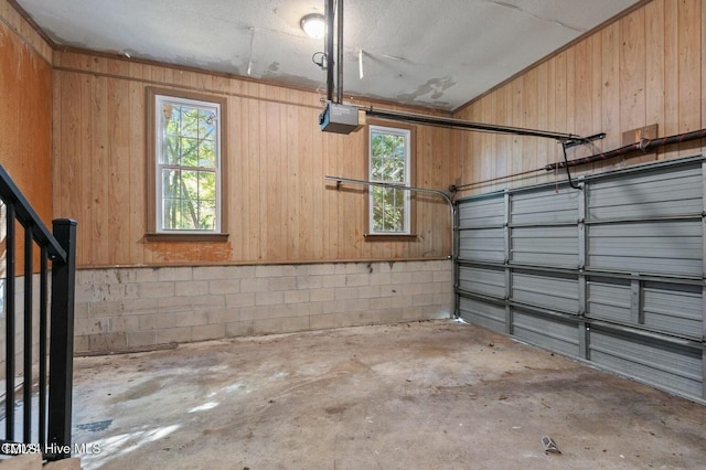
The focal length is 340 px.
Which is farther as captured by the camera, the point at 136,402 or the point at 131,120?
the point at 131,120

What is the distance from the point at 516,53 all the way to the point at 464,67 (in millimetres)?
597

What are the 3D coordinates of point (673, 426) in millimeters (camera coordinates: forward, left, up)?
(2326, -2193, -1310)

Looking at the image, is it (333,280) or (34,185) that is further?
(333,280)

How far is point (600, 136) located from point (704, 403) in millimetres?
2456

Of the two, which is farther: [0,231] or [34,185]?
[34,185]

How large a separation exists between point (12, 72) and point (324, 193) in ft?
11.1

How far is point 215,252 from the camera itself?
172 inches

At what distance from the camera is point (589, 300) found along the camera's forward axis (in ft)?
11.6

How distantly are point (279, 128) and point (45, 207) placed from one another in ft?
9.07

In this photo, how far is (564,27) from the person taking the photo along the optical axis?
3486mm

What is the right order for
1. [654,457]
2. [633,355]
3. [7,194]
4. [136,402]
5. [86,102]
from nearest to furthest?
[7,194], [654,457], [136,402], [633,355], [86,102]

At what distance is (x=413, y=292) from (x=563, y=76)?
3.40 m

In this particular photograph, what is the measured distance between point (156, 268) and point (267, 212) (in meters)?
1.50

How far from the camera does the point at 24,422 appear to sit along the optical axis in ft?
4.65

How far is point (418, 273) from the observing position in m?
5.36

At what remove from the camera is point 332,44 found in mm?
2766

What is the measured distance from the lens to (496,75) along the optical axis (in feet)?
14.7

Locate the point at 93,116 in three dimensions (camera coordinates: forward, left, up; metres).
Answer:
(3.92, 2.99, 1.37)

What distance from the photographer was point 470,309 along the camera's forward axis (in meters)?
5.26

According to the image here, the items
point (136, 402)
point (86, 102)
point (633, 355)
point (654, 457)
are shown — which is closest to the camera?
point (654, 457)

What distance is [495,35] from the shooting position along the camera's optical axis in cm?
363

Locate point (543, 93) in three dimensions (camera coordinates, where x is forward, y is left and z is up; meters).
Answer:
(4.12, -2.31, 1.72)
